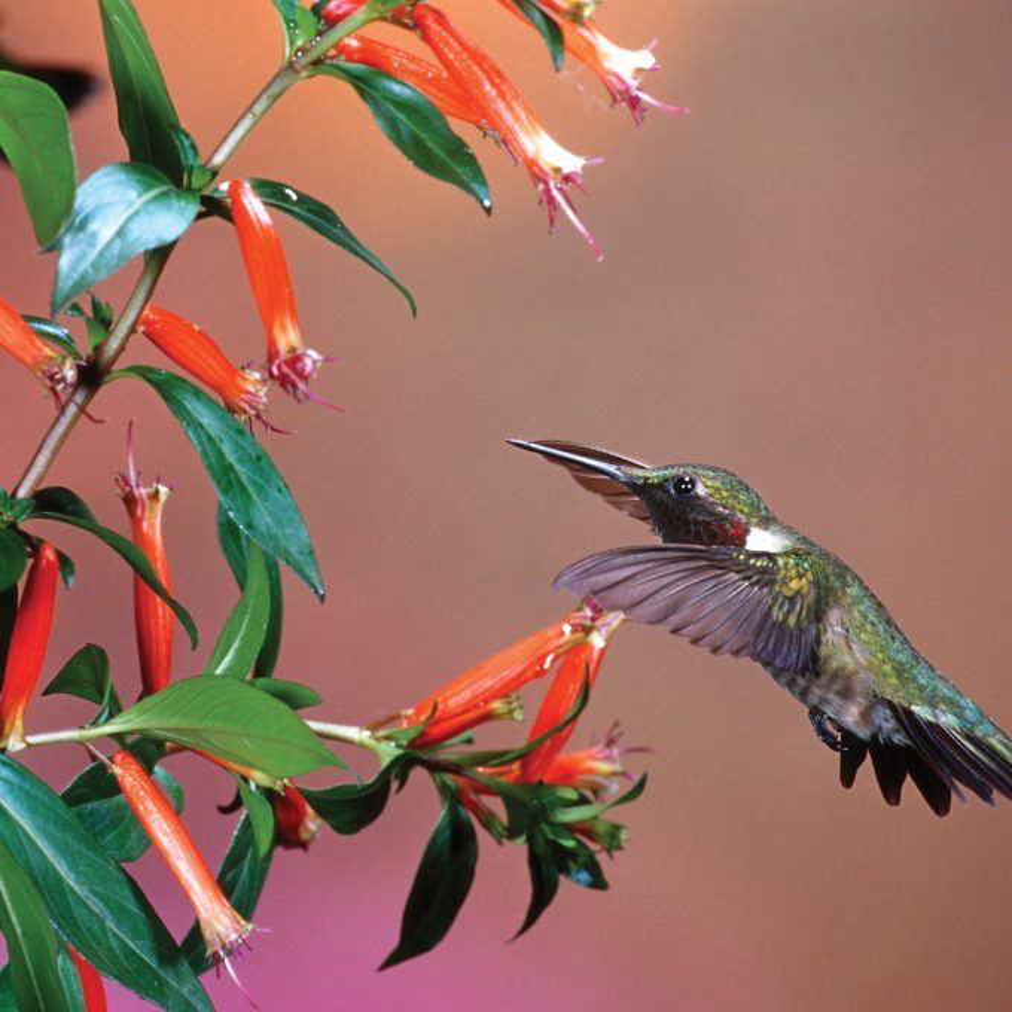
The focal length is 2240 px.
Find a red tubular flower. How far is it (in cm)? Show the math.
Location: (143, 596)
Endpoints: (131, 447), (158, 691)
Size in the image = √((158 − 131)² + (691 − 447)²) = 245 px
Physical size ≈ 3.2 cm
Depth = focal length × physical size / size in the image = 2240 × 3.2 / 245 = 29.3 cm
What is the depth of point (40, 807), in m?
0.263
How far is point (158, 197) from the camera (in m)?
0.253
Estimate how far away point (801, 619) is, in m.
0.324
